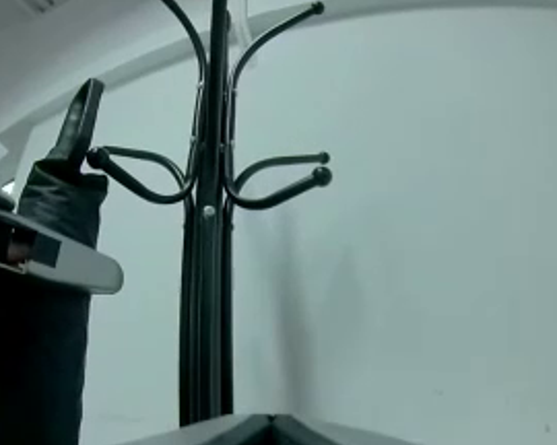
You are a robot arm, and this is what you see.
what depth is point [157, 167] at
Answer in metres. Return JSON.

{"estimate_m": 0.862}

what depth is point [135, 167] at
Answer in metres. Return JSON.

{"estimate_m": 0.892}

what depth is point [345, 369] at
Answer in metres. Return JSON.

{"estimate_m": 0.537}

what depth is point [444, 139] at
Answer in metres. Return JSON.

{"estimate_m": 0.675}

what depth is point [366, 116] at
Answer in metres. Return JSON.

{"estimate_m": 0.752}

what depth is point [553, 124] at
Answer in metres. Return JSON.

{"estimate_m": 0.616}

